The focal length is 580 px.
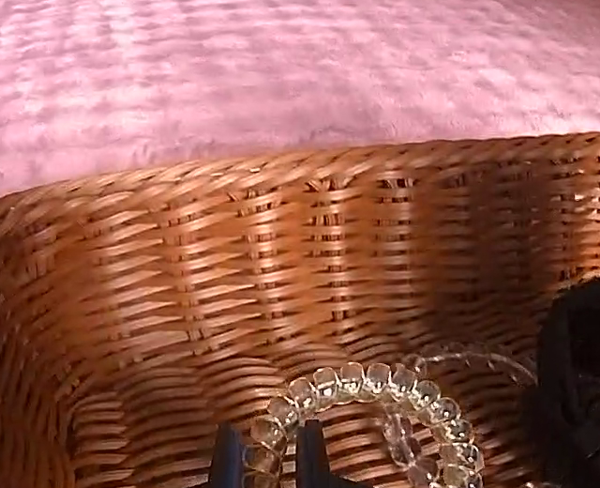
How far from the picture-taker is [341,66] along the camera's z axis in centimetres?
37.0

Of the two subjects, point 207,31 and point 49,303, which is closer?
point 49,303

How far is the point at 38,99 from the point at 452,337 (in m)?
0.28

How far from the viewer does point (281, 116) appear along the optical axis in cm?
31.4

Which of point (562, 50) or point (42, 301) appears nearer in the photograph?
point (42, 301)

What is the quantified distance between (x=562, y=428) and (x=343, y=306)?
8.5 centimetres

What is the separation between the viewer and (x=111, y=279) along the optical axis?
16.9 cm

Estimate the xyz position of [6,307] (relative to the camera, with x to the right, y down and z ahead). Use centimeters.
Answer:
(-8.2, 1.6, 14.7)

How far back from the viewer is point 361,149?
0.18 meters

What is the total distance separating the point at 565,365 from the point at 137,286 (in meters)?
0.13

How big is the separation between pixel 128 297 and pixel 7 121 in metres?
0.20

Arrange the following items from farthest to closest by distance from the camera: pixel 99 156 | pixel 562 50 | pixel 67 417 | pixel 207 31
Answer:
1. pixel 562 50
2. pixel 207 31
3. pixel 99 156
4. pixel 67 417

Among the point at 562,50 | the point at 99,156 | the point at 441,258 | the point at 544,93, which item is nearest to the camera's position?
the point at 441,258

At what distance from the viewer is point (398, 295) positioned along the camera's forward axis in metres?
0.20

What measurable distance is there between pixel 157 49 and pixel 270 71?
89 mm

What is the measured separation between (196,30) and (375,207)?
29.0 cm

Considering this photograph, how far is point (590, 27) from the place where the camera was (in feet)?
1.73

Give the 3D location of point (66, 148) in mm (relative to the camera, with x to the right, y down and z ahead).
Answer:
(-122, -52, 283)

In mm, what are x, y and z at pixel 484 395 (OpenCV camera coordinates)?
(58, 46, 170)

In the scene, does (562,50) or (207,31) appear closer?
(207,31)

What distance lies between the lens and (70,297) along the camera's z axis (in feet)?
0.54

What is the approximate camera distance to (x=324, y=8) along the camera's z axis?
1.512ft

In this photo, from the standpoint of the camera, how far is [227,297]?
0.18m
